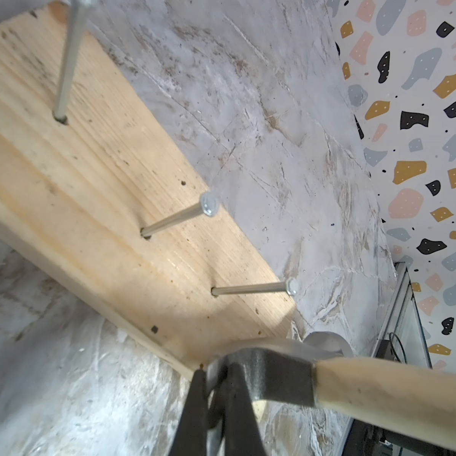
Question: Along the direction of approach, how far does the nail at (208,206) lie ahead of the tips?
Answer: 0.9 cm

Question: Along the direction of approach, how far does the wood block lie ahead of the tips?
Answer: 2.9 cm

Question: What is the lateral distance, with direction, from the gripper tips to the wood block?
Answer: 5.2 cm left

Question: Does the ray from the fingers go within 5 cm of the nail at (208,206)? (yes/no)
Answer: No

